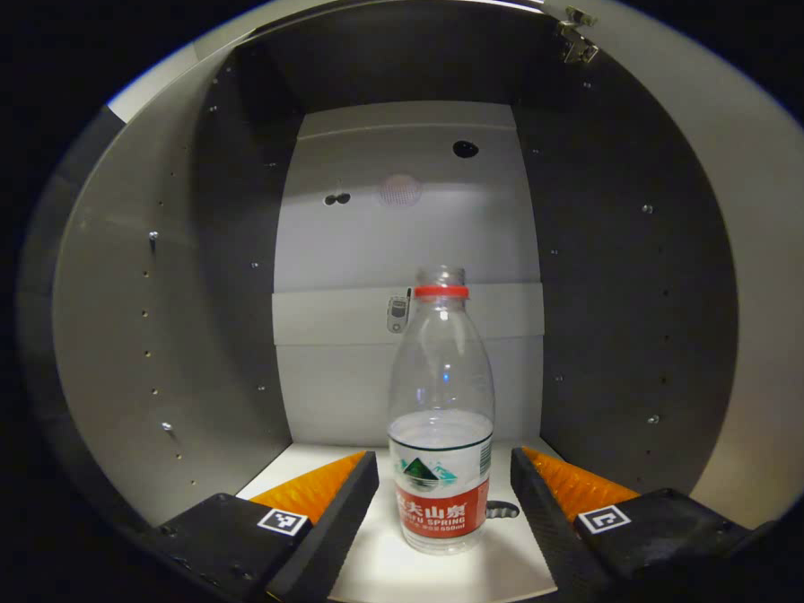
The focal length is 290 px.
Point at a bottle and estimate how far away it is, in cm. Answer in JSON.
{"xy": [441, 396], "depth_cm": 14.2}
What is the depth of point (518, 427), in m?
0.356
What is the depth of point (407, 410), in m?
0.144
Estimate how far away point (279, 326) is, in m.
0.327
